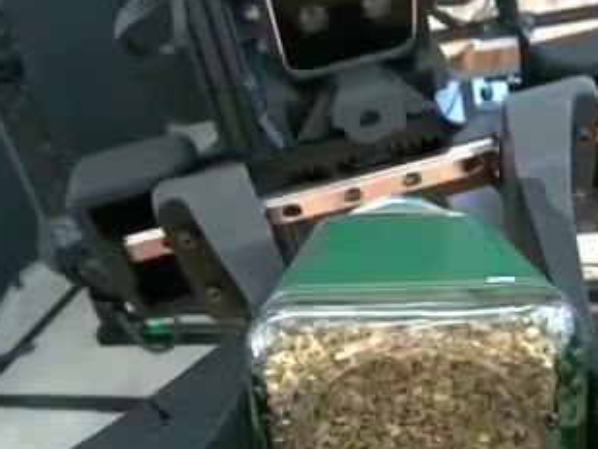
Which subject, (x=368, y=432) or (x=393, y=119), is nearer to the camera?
(x=368, y=432)

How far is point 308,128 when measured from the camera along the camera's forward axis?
201mm

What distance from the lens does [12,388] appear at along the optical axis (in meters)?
2.296

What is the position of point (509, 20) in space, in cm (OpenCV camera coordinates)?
(51.0, -49.3, 149.1)

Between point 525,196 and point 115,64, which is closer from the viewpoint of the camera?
point 525,196

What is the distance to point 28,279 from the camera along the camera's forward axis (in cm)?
301.9

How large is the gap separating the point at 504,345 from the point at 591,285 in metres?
0.614

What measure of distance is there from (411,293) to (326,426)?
0.019m

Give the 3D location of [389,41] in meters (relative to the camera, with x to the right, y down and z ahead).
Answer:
(0.028, -0.056, 0.195)

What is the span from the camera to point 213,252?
184 mm

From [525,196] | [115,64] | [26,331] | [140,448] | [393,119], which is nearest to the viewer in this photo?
[140,448]

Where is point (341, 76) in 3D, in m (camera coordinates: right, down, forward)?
(0.014, -0.046, 0.197)

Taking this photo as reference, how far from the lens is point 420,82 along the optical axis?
199mm

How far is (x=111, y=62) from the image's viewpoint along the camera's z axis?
11.084 ft

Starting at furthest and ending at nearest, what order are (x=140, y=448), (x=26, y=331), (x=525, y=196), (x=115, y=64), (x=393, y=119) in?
(x=115, y=64), (x=26, y=331), (x=393, y=119), (x=525, y=196), (x=140, y=448)

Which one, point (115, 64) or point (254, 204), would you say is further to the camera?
point (115, 64)

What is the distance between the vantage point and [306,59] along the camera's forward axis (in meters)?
0.193

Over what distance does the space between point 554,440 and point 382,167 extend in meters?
0.138

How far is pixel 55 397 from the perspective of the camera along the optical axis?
85.83 inches

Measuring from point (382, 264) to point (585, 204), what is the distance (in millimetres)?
133

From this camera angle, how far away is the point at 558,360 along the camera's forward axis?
0.229 ft

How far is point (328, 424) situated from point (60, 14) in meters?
3.378
